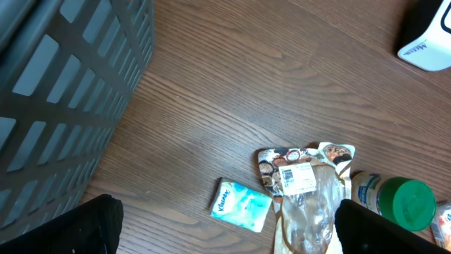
1. Is the glossy teal tissue pack inside the sphere of radius 4.4 inches centered on the gripper fingertips? True or false?
false
2. From the camera's view, to reach the grey basket near [77, 42], which way must the glossy teal tissue pack travel horizontally?
left
3. In the image, is the grey basket near [77, 42] down or up with respect to the glossy teal tissue pack?
up
4. Toward the green-lidded jar: must the glossy teal tissue pack shift left or right in the frame?
right
5. Is the grey basket near [77, 42] farther from or closer to the camera than the glossy teal tissue pack? State which.
closer
6. To reach where the grey basket near [77, 42] sits, must the green-lidded jar move closer to the camera or farther from the camera?
closer
7. From what you can see on screen, is the green-lidded jar up or down from the grey basket near [77, 42]?
down
